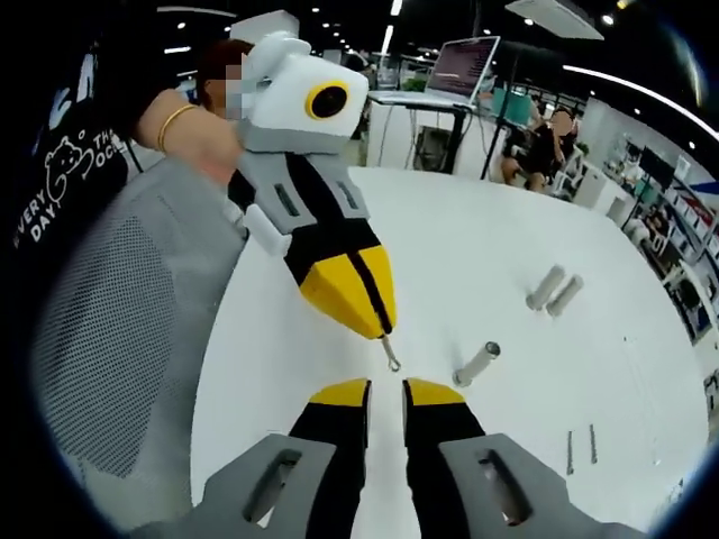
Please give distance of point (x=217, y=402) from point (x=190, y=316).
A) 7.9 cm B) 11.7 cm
B) 11.7 cm
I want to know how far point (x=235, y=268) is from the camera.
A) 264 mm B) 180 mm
A) 264 mm
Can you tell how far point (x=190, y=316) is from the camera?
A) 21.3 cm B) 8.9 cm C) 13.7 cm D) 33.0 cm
A) 21.3 cm
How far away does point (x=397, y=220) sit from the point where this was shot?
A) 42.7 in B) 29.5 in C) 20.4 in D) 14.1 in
D) 14.1 in
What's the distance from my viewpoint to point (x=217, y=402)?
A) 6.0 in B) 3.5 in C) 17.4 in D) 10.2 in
A) 6.0 in
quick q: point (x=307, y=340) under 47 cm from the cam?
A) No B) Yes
B) Yes
